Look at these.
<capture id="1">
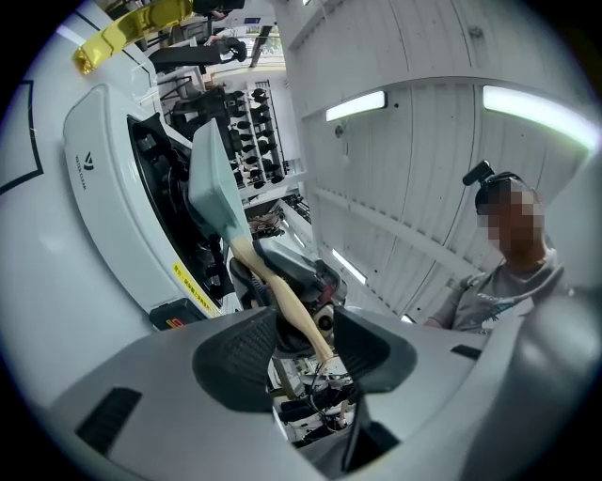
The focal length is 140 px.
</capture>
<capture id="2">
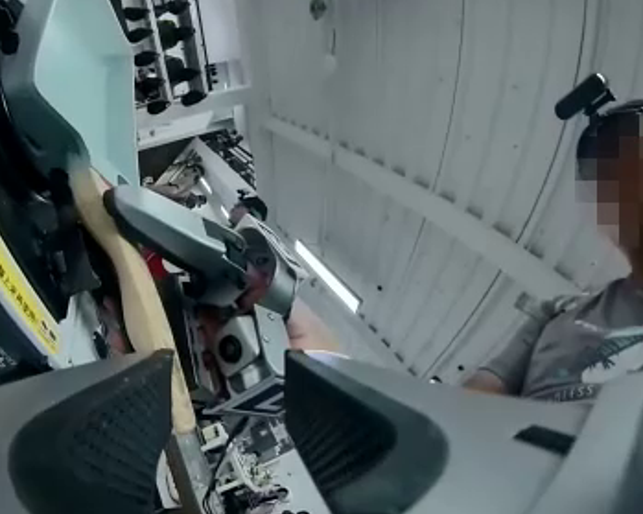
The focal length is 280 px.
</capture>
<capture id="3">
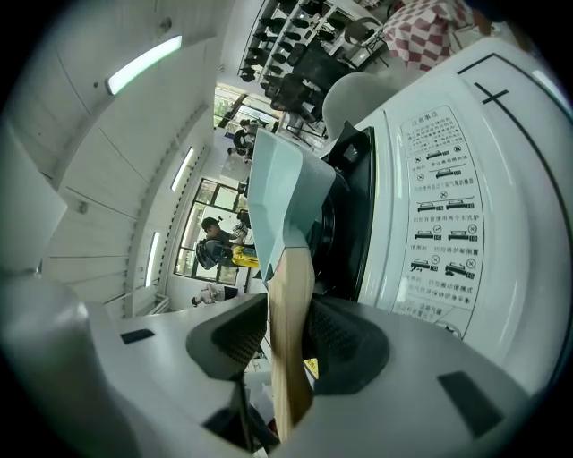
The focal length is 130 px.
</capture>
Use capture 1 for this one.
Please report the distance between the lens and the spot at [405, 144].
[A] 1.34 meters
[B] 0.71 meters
[A] 1.34 meters
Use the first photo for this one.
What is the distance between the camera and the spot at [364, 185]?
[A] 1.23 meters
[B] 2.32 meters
[B] 2.32 meters
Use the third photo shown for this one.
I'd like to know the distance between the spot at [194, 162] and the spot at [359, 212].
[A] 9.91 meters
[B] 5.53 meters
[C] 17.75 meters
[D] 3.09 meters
[B] 5.53 meters
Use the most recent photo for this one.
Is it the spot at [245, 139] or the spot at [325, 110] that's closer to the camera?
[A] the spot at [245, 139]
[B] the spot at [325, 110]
[B] the spot at [325, 110]
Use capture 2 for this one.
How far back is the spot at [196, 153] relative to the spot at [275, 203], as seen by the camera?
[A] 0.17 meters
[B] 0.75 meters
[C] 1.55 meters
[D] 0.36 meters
[B] 0.75 meters
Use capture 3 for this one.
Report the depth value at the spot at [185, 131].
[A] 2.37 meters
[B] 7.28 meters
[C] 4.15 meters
[A] 2.37 meters
